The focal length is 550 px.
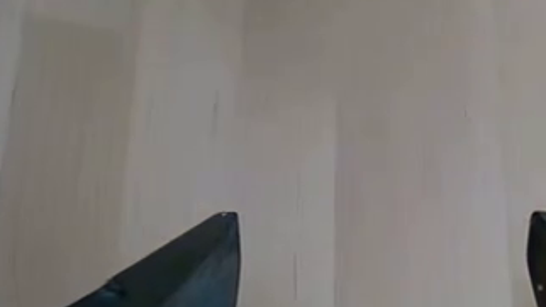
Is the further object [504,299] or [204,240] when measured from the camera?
[504,299]

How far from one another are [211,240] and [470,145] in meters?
0.217

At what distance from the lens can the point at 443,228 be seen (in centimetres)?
26.2

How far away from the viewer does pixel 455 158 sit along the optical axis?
0.272 m

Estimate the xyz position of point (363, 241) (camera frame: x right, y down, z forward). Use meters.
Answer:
(0.043, 0.041, 0.252)

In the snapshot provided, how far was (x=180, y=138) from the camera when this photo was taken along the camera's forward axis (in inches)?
9.79

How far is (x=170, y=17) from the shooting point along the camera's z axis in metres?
0.262

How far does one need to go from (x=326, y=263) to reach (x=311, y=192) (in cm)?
3.3

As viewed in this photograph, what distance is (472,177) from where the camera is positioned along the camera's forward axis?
27.2 cm

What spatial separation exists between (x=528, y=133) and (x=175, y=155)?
0.185 m

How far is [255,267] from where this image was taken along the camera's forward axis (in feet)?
0.789

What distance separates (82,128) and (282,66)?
9.4 cm

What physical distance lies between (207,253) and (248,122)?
174mm

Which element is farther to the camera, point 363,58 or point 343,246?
point 363,58

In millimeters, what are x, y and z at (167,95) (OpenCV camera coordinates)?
(-47, -26, 252)

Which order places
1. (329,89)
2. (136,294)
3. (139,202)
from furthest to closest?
(329,89) → (139,202) → (136,294)

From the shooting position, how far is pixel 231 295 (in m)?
0.097

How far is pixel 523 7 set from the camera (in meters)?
0.305

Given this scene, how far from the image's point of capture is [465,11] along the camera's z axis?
0.297 metres

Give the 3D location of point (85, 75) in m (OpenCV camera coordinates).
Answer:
(-0.081, -0.034, 0.248)

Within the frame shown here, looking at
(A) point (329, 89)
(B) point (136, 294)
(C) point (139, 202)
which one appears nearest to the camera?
(B) point (136, 294)

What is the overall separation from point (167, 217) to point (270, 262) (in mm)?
48

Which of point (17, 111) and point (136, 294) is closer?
point (136, 294)
